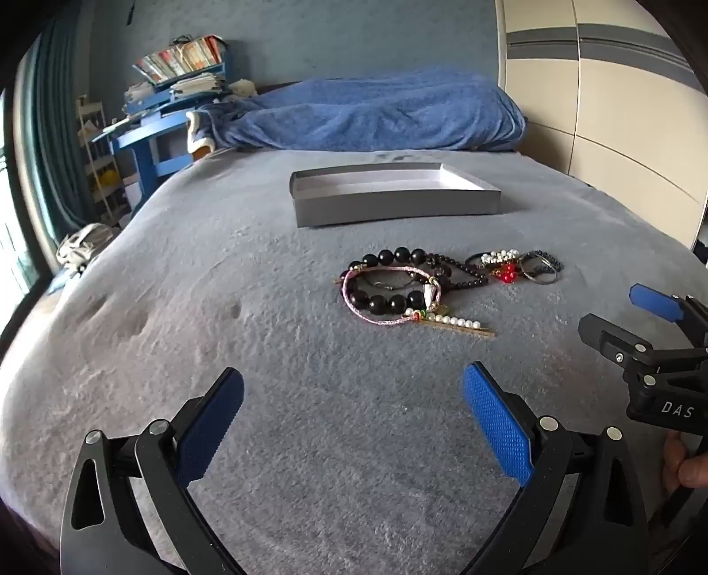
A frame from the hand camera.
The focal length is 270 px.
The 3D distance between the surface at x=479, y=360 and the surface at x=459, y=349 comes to 1.6 cm.
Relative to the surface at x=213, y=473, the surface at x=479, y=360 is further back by 5.6 cm.
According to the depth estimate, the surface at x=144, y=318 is 20.0 cm from the camera.
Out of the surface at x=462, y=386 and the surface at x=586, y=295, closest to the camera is the surface at x=462, y=386.
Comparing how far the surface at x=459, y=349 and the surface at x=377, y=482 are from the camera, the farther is the surface at x=459, y=349.
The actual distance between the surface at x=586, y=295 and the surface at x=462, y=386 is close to 19.1 cm.
